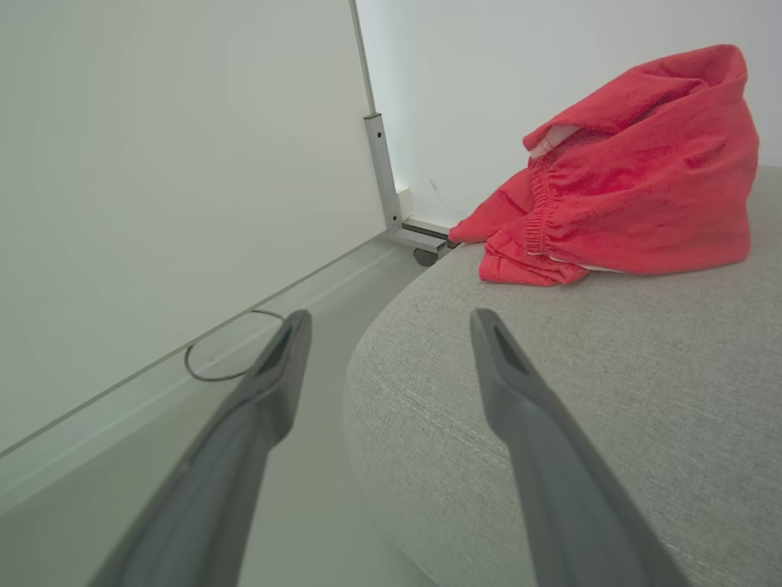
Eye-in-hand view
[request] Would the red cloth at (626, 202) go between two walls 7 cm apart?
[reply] No.
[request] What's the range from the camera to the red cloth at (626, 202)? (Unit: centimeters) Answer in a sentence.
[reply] Along the camera's viewing axis, the red cloth at (626, 202) is 27.3 cm out.
